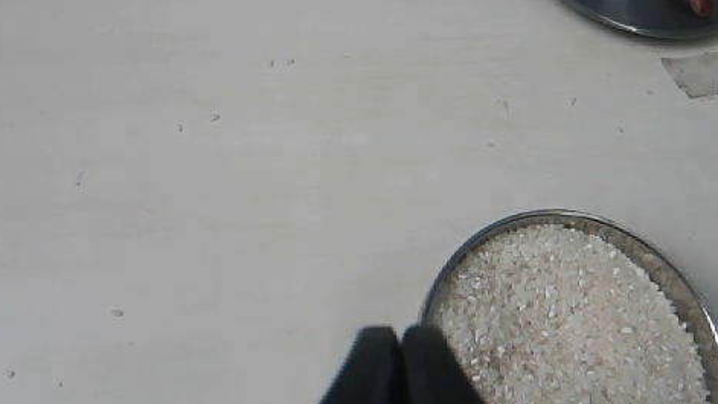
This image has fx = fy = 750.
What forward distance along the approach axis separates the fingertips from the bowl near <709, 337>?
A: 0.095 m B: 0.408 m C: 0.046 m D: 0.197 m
D: 0.197 m
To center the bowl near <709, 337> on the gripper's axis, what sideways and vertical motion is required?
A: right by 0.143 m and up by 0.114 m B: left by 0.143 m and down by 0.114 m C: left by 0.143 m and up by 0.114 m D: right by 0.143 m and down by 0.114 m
D: right by 0.143 m and down by 0.114 m
